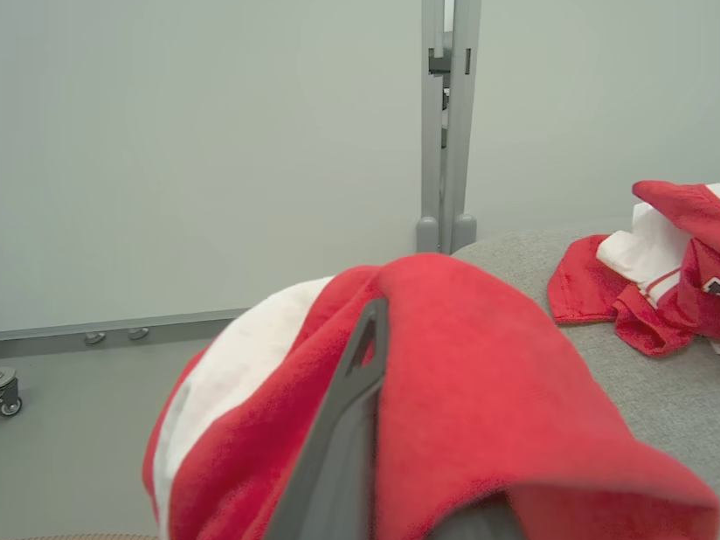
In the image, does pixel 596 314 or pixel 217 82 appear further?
pixel 217 82

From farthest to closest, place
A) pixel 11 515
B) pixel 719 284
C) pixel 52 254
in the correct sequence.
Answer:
pixel 52 254 > pixel 11 515 > pixel 719 284

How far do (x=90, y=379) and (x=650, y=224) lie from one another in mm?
857

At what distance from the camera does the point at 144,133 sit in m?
0.620

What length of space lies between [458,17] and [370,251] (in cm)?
37.1

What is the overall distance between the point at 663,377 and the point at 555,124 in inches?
19.73

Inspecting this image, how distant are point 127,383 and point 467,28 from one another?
778 millimetres

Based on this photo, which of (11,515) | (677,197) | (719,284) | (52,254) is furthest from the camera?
(52,254)

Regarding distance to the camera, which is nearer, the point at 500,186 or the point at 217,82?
the point at 217,82

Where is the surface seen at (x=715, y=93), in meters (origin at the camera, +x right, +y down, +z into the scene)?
(0.547, -0.273, 0.620)

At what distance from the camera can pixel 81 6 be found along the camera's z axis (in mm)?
536

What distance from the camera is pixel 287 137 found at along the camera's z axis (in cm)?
63.8

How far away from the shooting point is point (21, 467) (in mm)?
619

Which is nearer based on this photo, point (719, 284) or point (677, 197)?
point (719, 284)

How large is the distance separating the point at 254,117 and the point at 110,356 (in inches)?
20.83

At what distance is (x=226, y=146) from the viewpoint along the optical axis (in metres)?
0.638

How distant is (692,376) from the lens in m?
0.242

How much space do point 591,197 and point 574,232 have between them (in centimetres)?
35.8

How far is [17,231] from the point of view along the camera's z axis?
0.678 metres

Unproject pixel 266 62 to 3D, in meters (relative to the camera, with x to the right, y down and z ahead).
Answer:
(-0.124, -0.280, 0.585)

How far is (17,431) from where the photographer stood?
26.60 inches

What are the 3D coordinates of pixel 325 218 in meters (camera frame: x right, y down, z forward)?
(-0.054, -0.083, 0.709)

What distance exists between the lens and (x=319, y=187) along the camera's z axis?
679 mm
